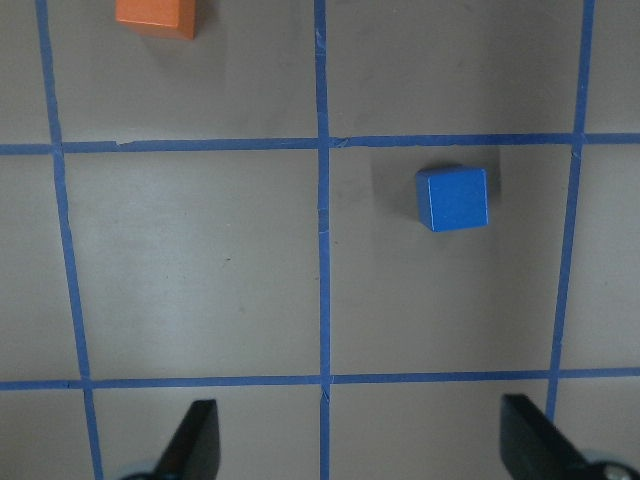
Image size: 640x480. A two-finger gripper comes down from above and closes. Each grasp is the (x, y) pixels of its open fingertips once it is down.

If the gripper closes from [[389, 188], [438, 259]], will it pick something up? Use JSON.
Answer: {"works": false, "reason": "slips"}

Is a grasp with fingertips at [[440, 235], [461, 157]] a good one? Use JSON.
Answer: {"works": true}

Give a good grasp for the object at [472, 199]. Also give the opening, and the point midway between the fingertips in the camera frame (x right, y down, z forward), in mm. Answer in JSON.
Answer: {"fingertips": [[439, 154], [456, 237]], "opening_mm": 78, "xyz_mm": [114, -39, 421]}

